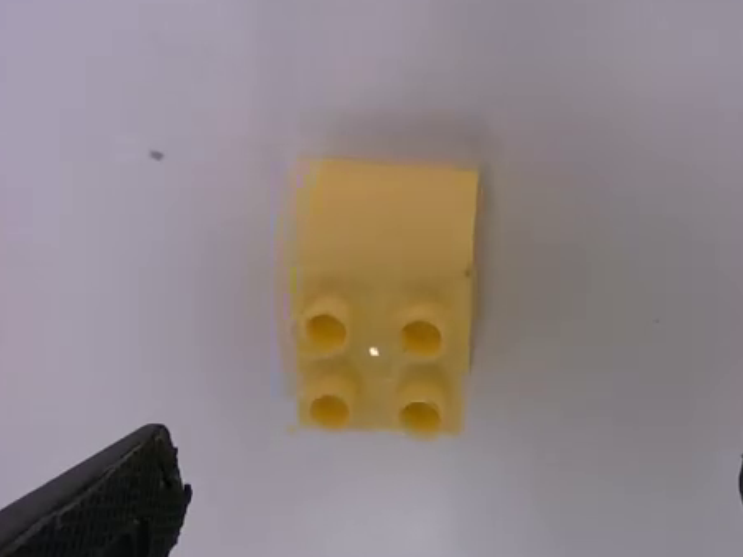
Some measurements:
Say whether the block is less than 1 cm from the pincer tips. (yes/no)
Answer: no
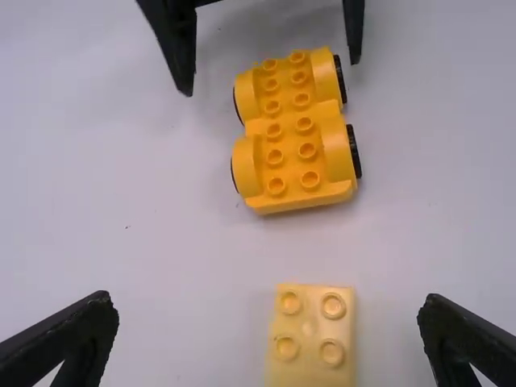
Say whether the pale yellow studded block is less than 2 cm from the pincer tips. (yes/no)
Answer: no
